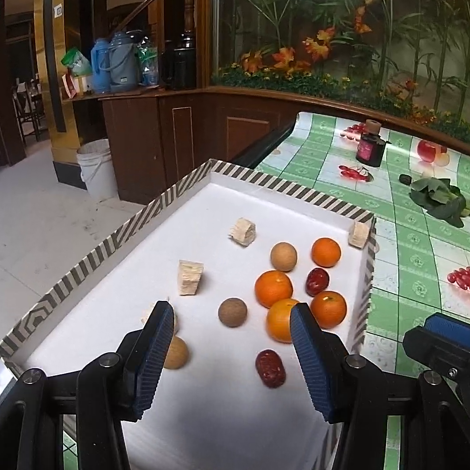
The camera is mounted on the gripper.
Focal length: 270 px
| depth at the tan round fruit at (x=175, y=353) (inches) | 7 |
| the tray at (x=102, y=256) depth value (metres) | 0.22 |
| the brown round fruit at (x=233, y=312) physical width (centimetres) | 2 |
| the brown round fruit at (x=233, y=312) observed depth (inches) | 8 |
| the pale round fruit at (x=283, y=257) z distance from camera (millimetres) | 249 |
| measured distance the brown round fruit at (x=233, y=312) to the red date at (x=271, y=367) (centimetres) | 5 |
